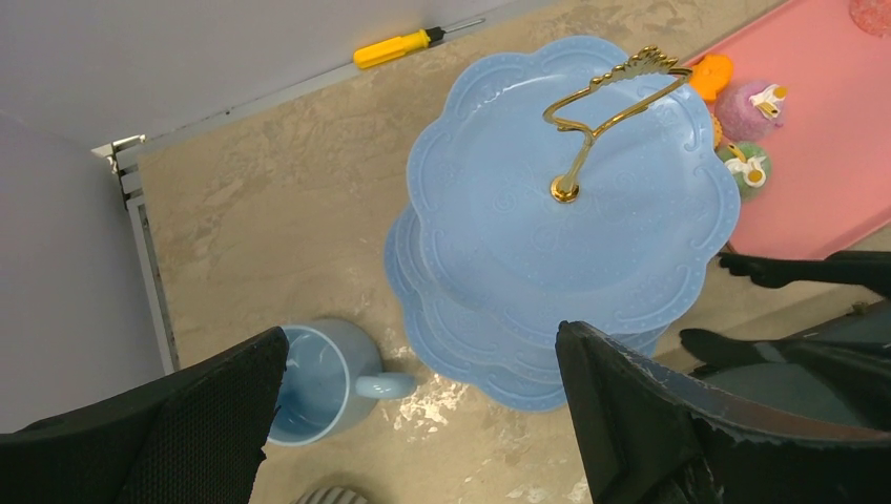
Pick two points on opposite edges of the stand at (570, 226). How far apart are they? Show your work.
Actual size ≈ 15.6 cm
Edges: (414, 144), (697, 294)
Size in pixels = √((697 − 414)² + (294 − 144)²) = 320 px
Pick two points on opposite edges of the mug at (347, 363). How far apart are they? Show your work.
Actual size ≈ 9.5 cm
Edges: (339, 431), (353, 323)
Size in pixels = √((353 − 339)² + (431 − 323)²) = 109 px
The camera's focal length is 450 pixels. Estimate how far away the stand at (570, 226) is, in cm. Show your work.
Distance = focal length × actual size / size in pixels = 450 × 15.6 / 320 = 21.9 cm
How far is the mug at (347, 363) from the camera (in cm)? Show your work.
Distance = focal length × actual size / size in pixels = 450 × 9.5 / 109 = 39.2 cm
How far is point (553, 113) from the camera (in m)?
0.235
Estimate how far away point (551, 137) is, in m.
0.236
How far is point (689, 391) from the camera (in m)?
0.087
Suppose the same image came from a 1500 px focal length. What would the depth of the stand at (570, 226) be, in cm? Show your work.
Distance = focal length × actual size / size in pixels = 1500 × 15.6 / 320 = 73.1 cm
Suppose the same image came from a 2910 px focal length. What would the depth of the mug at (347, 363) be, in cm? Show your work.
Distance = focal length × actual size / size in pixels = 2910 × 9.5 / 109 = 253.6 cm
